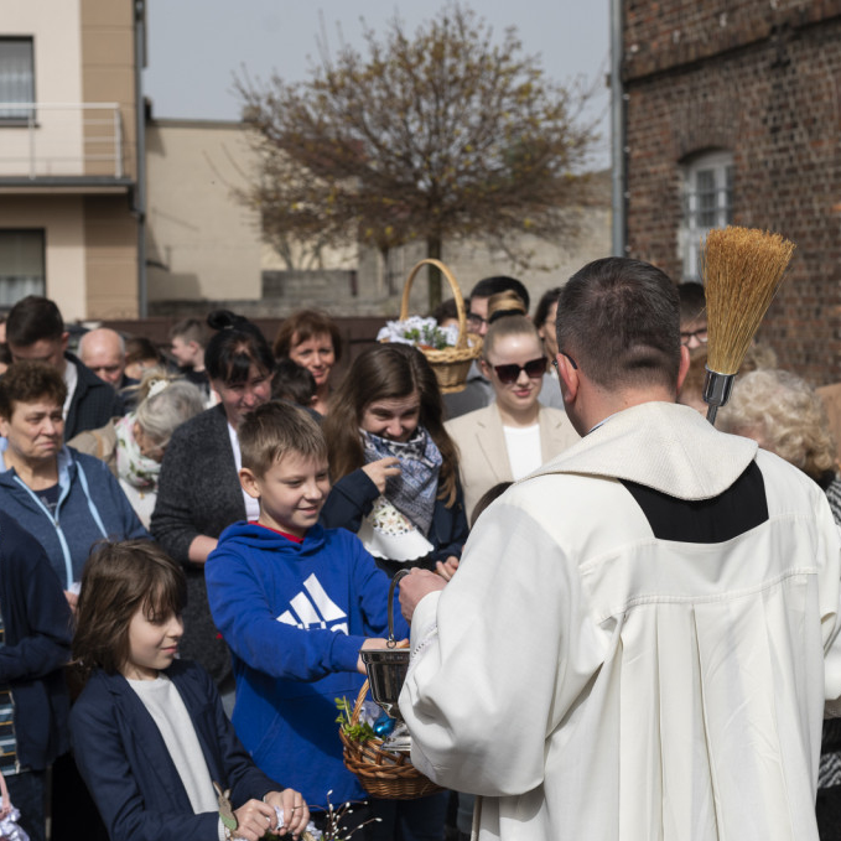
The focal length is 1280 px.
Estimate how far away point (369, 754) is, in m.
3.102
